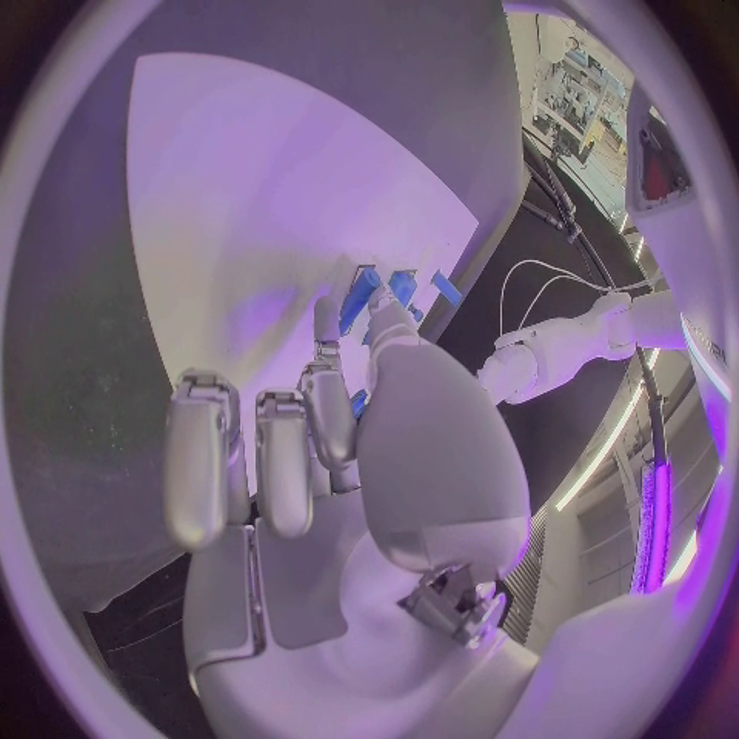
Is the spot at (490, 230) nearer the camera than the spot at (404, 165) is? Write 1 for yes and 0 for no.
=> 0
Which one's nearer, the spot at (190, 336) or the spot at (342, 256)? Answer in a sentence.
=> When the spot at (190, 336) and the spot at (342, 256) are compared by distance to the camera, the closer is the spot at (190, 336).
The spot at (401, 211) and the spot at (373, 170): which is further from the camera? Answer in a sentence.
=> Of the spot at (401, 211) and the spot at (373, 170), the one with the larger depth is the spot at (401, 211).
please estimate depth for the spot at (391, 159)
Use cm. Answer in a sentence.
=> The spot at (391, 159) has a depth from the camera of 10.4 centimeters.
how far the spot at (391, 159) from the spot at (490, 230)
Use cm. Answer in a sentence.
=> Between the spot at (391, 159) and the spot at (490, 230), the distance is 40.7 centimeters.
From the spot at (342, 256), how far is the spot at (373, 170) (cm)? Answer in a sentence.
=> The real-world distance between the spot at (342, 256) and the spot at (373, 170) is approximately 4.9 centimeters.
